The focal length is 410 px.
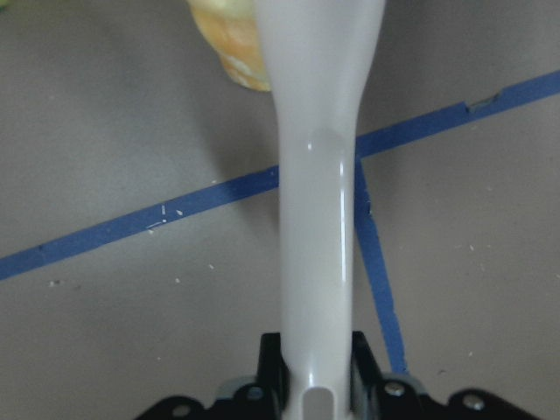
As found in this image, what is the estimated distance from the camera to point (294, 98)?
0.116m

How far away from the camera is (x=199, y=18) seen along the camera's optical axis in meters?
0.132

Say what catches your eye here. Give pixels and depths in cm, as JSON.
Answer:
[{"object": "brush handle", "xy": [318, 175], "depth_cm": 11.8}]

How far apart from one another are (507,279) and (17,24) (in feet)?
0.807

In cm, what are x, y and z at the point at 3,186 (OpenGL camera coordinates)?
(-11.4, 1.0, -16.6)

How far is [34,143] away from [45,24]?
0.045 metres

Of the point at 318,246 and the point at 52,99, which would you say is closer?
the point at 318,246

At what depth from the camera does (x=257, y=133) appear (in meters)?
0.168

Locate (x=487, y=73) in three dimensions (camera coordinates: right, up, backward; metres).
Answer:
(0.086, 0.057, -0.169)

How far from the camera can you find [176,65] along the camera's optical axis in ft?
0.508

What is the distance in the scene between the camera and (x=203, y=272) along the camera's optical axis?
0.191 m

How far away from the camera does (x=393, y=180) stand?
0.184m

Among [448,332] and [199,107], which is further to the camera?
[448,332]

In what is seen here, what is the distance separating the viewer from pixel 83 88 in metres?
0.154

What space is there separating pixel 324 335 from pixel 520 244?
0.443 feet

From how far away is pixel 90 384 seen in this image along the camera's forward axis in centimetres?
21.0

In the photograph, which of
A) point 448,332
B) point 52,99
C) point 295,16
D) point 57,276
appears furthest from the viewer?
point 448,332

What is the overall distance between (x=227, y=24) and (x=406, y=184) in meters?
0.105
